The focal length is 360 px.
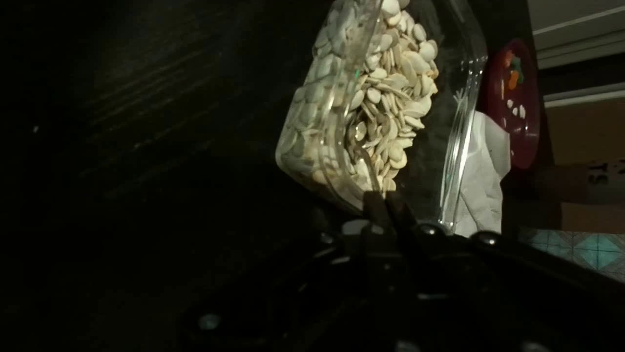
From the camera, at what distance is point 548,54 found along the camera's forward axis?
2040 mm

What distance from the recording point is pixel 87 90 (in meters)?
0.154

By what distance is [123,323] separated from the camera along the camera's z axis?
0.162 m

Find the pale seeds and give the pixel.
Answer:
(406, 92)

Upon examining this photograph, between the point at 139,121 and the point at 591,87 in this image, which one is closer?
the point at 139,121

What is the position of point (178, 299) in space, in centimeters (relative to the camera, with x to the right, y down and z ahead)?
(-6.9, 6.1, 18.0)

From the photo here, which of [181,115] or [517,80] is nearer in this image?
[181,115]

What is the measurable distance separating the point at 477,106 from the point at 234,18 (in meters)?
0.361

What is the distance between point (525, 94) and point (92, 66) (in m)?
0.591

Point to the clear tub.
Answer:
[456,157]

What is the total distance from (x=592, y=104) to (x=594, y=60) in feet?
3.218

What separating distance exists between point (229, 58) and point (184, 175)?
0.237ft

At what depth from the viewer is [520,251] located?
0.114 m

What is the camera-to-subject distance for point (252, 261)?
0.695 feet

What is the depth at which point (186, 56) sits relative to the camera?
0.186m

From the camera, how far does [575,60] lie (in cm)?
201.2

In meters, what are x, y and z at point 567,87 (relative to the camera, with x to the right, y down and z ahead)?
(1.451, -0.517, 2.069)

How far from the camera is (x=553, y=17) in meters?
1.863

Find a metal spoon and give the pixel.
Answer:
[372, 170]

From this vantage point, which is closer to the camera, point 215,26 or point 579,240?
point 215,26
